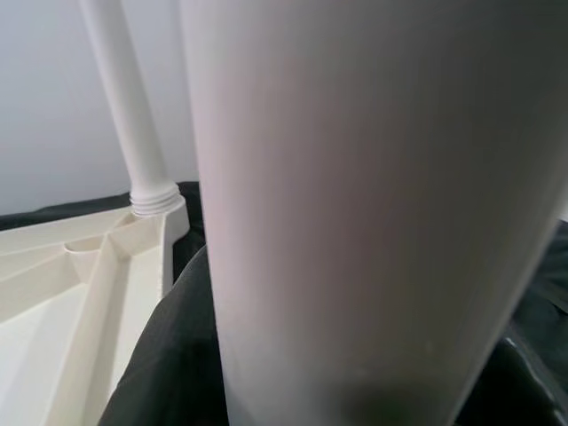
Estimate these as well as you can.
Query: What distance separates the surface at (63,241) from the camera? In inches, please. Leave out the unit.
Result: 13
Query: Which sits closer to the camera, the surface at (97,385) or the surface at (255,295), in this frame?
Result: surface at (255,295)
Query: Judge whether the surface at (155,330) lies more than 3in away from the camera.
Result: No
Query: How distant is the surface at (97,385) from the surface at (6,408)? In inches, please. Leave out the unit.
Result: 2
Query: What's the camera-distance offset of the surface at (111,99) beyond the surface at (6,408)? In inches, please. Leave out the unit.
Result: 5
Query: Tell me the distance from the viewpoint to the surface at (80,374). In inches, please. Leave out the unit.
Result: 8
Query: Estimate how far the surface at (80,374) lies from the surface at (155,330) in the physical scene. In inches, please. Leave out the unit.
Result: 8
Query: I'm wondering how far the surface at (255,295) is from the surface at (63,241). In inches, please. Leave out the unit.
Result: 13
